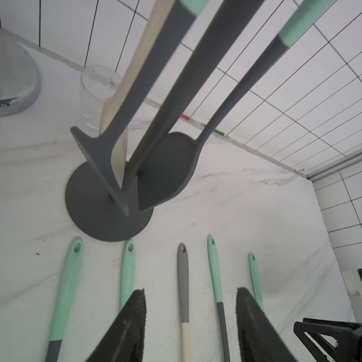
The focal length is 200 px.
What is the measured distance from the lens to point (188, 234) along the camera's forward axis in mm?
387

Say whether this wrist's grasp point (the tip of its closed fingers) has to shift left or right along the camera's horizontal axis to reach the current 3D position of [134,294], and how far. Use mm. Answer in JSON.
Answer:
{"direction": "left", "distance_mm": 24}

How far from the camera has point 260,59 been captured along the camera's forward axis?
0.453 ft

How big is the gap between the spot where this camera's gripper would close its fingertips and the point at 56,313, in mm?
227

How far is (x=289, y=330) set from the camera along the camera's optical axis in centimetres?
43.3

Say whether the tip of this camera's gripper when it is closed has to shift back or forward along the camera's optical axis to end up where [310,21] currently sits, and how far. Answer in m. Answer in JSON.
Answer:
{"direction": "forward", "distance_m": 0.018}

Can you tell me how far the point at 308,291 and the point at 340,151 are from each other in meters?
0.44

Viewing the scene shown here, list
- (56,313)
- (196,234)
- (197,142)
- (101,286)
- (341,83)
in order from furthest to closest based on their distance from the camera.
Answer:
(341,83) > (196,234) > (101,286) > (56,313) > (197,142)

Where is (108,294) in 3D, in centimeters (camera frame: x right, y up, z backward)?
(-9.8, -14.5, -28.1)

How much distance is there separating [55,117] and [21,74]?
2.74 inches

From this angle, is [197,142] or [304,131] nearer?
[197,142]

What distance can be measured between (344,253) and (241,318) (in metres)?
0.80

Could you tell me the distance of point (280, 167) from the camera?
682mm

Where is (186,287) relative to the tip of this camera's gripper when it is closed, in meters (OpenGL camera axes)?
(0.006, -0.115, -0.243)

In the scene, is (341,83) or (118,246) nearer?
(118,246)

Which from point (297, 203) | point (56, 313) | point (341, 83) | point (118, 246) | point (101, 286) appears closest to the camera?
point (56, 313)

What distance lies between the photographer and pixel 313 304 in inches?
20.02

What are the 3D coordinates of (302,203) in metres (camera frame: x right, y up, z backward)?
(0.417, -0.071, -0.680)

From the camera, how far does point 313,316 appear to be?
19.33 inches

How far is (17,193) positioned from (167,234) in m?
0.22

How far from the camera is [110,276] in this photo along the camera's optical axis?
0.949 ft

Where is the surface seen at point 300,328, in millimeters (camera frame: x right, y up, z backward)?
(180, -209, -300)

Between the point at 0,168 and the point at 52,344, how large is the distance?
0.685ft

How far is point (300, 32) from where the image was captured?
0.12 meters

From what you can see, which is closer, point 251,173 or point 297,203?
point 251,173

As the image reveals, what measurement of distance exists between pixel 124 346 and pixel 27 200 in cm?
27.4

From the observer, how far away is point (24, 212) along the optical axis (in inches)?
10.45
